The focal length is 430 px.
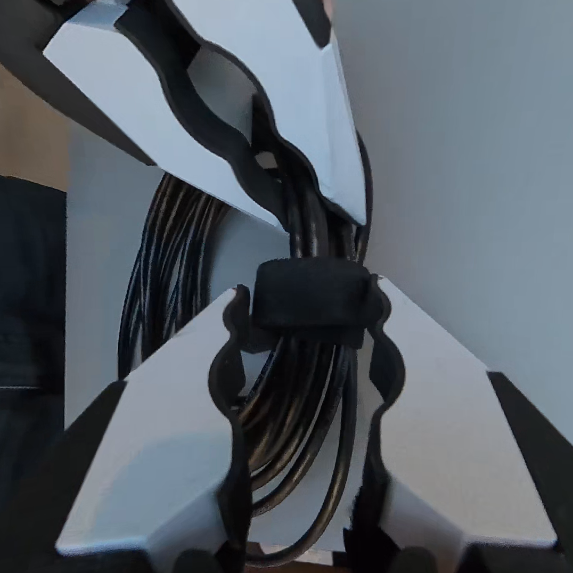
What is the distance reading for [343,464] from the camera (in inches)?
6.58

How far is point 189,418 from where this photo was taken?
0.270ft

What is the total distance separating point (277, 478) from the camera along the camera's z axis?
0.205 meters

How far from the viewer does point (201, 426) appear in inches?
3.17

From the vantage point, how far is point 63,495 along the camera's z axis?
0.224 ft

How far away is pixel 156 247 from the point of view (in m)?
0.278

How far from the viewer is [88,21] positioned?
0.401 feet
